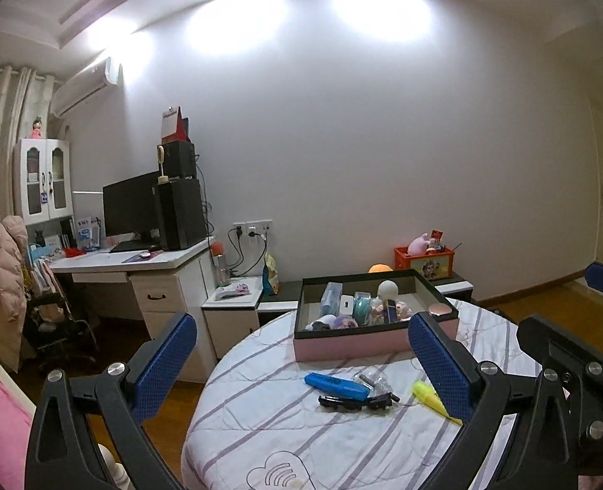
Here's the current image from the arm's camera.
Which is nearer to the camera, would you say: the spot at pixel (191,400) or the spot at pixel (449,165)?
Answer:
spot at pixel (191,400)
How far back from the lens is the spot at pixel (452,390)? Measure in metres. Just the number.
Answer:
0.06
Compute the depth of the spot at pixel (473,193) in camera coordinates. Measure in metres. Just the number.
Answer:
1.41
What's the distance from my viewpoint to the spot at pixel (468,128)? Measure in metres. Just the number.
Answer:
1.32
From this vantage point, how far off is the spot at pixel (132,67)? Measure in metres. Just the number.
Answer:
1.30
